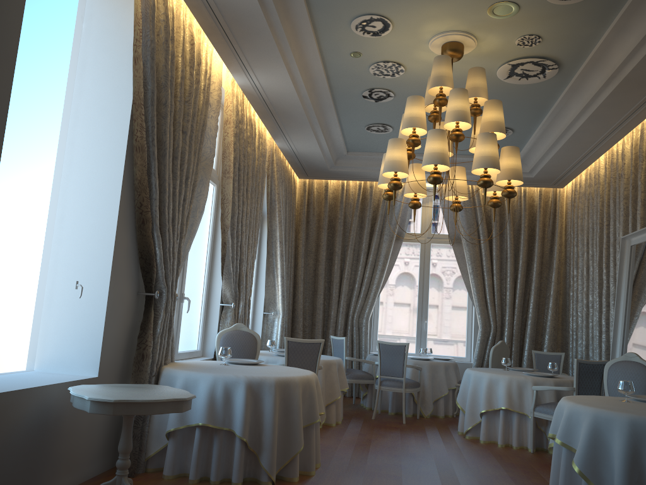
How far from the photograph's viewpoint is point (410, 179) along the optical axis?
620 centimetres

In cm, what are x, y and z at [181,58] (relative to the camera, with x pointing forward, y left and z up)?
(525, 133, 173)

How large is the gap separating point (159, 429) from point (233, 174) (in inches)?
135

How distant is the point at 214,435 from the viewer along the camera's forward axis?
4461mm

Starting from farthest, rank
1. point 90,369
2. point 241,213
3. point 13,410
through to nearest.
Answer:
point 241,213, point 90,369, point 13,410

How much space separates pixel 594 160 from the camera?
861cm

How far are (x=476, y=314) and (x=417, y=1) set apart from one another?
6.58 m

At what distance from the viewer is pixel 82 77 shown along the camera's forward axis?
4.71m

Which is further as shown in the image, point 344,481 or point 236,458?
point 344,481

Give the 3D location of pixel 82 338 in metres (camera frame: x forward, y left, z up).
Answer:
(4.36, 1.88, -0.75)

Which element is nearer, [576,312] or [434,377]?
[434,377]

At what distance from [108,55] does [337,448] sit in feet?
14.4

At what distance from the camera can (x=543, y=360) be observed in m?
8.72

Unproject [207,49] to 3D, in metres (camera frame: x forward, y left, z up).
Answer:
(6.00, 1.24, 2.07)

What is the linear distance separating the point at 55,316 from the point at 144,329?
2.36 feet

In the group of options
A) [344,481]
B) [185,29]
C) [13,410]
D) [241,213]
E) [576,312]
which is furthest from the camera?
[576,312]

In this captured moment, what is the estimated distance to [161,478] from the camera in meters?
4.40

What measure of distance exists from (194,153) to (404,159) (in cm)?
210

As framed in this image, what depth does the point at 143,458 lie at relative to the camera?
14.9 ft

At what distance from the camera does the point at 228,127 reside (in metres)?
6.82

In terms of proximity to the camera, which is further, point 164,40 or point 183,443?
point 164,40

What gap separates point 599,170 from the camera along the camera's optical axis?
8.75m

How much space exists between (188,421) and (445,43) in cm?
445
